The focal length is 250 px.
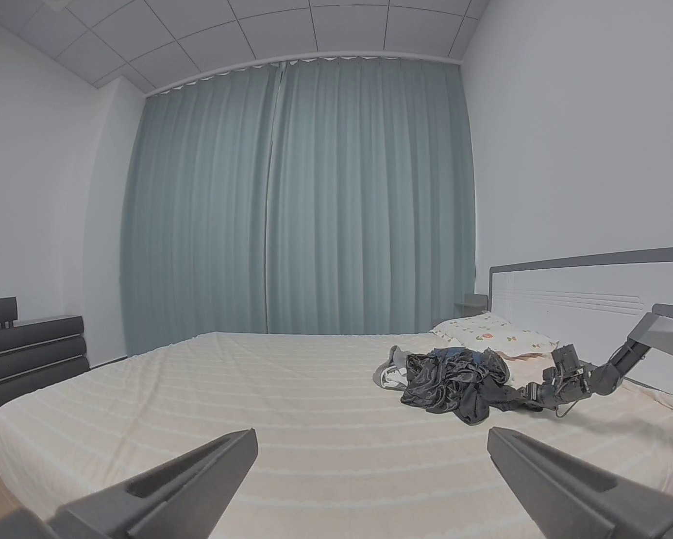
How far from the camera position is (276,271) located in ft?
6.617

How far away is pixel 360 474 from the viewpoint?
34.3cm

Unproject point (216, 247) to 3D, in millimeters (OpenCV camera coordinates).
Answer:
(-1015, -207, 2078)

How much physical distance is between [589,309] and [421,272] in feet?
4.229

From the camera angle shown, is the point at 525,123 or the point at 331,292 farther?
the point at 331,292

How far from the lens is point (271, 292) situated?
2.011 meters

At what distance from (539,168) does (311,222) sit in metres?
1.583

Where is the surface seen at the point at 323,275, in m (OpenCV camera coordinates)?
(-0.105, 0.044, 1.981)

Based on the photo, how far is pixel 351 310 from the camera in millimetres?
1944

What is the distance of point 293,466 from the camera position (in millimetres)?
372

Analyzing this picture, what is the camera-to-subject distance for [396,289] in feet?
6.315

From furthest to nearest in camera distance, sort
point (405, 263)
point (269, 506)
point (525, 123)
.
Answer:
1. point (405, 263)
2. point (525, 123)
3. point (269, 506)

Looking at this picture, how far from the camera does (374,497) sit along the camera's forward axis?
0.285 meters

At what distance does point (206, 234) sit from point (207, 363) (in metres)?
1.436

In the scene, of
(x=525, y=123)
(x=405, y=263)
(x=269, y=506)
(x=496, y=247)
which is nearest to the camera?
(x=269, y=506)

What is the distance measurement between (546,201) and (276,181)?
6.229ft

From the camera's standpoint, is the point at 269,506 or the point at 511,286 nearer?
the point at 269,506

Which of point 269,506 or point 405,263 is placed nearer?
point 269,506

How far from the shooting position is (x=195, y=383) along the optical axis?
2.475 ft

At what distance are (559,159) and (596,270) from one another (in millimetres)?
573

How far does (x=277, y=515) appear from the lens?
254mm

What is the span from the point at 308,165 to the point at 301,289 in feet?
3.316

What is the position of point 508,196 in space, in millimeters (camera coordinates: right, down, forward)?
(1067, -502, 1373)
